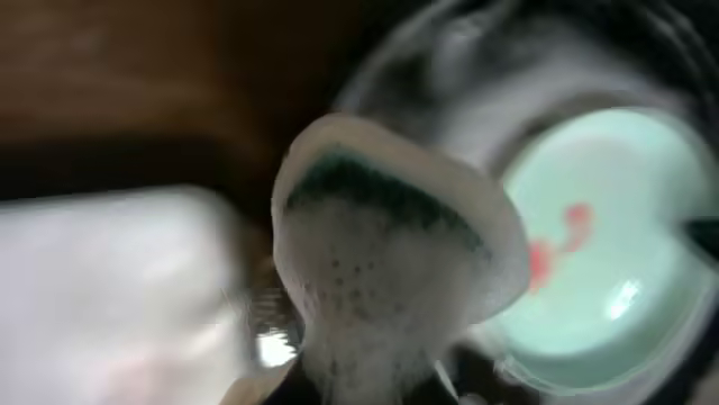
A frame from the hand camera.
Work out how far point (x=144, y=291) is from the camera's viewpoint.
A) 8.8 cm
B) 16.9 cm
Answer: B
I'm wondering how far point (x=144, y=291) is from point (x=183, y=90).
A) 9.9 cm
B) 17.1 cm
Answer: A
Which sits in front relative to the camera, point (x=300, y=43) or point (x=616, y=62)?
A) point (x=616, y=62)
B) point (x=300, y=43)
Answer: B
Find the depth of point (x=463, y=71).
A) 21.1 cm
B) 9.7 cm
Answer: A
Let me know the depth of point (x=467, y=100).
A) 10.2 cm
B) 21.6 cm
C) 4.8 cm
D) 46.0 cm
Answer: B
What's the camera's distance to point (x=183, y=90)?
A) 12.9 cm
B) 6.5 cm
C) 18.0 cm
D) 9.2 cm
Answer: C
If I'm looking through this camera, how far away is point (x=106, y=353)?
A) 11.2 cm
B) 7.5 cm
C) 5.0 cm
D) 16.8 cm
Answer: D
